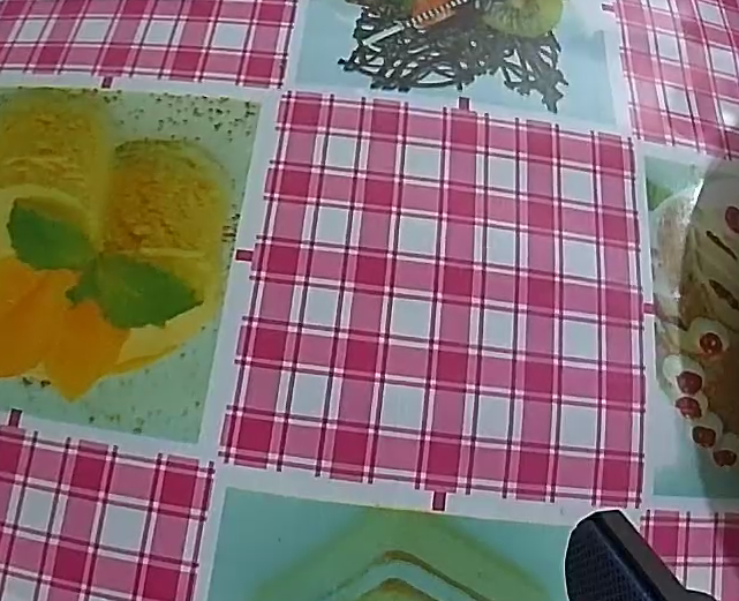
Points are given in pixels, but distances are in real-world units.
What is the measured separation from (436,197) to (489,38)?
7.1 cm

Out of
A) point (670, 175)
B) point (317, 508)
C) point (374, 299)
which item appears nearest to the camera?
point (317, 508)

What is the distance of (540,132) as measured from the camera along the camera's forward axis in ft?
0.756

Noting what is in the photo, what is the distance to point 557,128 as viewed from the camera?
0.231 metres

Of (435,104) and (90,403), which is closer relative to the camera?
(90,403)

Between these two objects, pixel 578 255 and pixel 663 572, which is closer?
pixel 663 572

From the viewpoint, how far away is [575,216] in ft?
0.727

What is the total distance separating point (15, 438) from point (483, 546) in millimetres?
135

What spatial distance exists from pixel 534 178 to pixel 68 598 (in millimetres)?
188

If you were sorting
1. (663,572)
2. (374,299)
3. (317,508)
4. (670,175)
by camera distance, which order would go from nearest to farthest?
1. (663,572)
2. (317,508)
3. (374,299)
4. (670,175)

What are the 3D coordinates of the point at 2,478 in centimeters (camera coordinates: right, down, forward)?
(-10.2, 5.1, 17.6)

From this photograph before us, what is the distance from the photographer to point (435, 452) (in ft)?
0.628

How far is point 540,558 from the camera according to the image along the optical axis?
18.3 cm

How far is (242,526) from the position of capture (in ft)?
0.587

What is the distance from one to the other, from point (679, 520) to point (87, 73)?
24.2 centimetres

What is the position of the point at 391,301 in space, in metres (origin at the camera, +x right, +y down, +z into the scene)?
(0.006, 0.000, 0.206)

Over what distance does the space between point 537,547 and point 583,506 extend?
0.018 m

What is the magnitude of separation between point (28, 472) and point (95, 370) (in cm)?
3.5

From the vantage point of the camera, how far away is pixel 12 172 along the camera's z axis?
21.2 cm

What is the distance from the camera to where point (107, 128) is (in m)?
0.219

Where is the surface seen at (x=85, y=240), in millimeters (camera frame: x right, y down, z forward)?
(-87, -19, 205)

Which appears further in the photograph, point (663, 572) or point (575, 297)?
point (575, 297)

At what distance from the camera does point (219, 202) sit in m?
0.213
